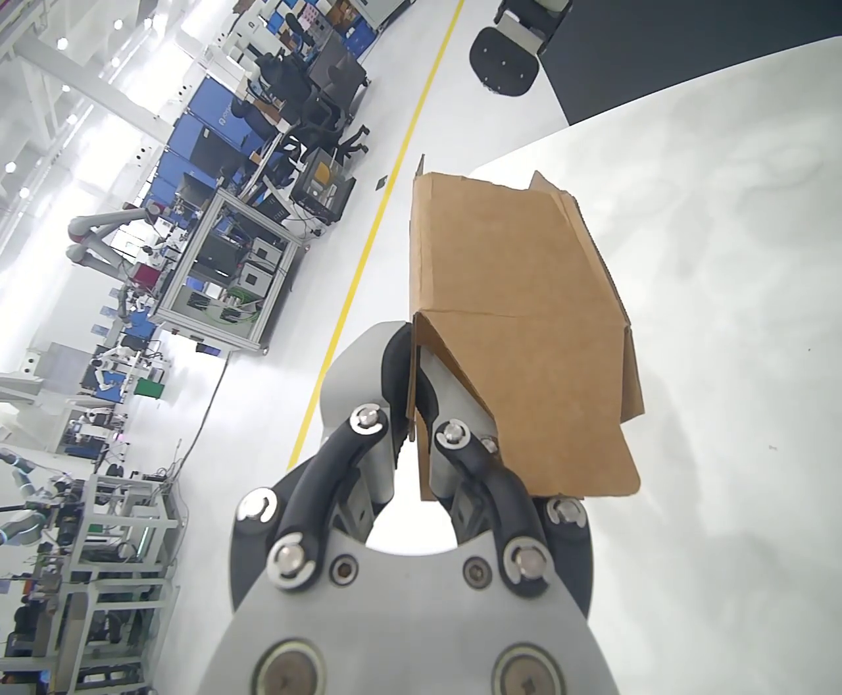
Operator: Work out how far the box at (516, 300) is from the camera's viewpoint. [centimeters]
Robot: Estimated at 11.4 centimeters.
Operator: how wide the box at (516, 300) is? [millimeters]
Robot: 81 millimeters or so.
